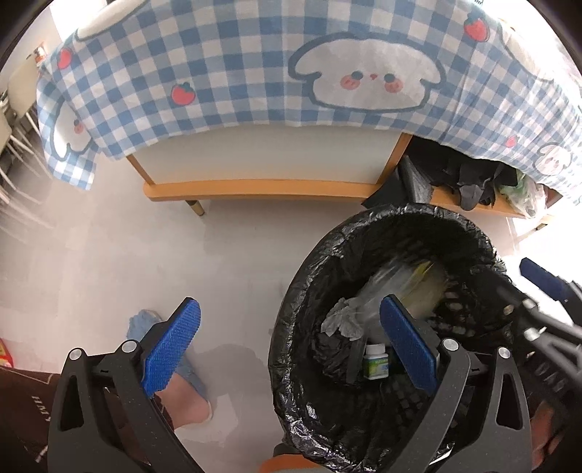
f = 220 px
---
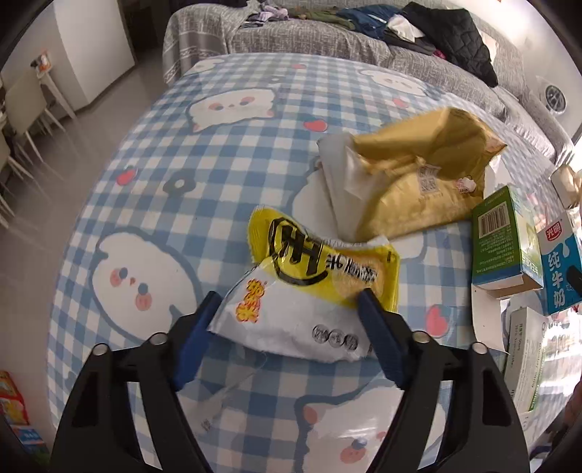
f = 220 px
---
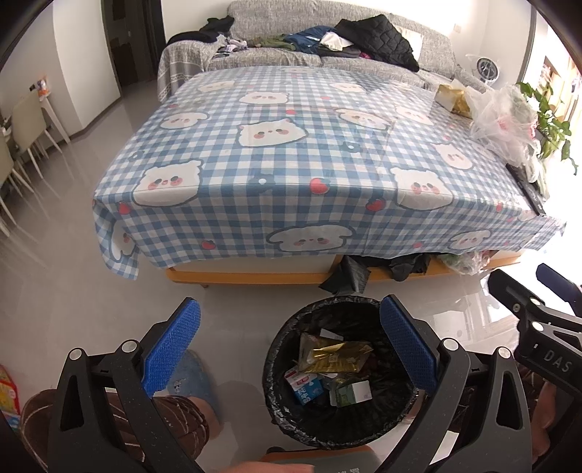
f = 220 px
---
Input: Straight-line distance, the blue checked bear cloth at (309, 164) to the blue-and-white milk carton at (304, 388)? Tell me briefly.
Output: approx 18.1 inches
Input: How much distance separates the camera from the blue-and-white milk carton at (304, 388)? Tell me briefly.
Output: Close to 16.8 inches.
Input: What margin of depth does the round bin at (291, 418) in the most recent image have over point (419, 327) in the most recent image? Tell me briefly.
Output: Roughly 7.9 inches.
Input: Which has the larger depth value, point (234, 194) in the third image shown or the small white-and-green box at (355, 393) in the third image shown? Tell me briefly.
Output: Probably the small white-and-green box at (355, 393) in the third image shown.
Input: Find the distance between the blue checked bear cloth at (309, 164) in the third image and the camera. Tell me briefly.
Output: It's about 10.6 inches away.
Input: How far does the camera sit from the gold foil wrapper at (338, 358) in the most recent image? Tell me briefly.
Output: Close to 16.5 inches.
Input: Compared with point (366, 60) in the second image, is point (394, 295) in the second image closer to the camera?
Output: Yep
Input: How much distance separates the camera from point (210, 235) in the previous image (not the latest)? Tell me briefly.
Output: Roughly 5.6 inches.
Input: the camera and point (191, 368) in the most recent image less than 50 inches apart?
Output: Yep
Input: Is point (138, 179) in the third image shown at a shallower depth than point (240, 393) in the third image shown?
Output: Yep
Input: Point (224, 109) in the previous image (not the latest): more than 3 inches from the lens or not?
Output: Yep
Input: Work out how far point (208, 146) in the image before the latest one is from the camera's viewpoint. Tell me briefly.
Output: 7.0 inches from the camera.
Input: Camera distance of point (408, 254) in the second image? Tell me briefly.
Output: 5.5 inches or so.
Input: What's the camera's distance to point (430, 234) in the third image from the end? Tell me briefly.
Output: About 8.7 inches.
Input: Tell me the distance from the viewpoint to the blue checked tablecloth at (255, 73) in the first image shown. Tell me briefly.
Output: 5.4 inches or so.
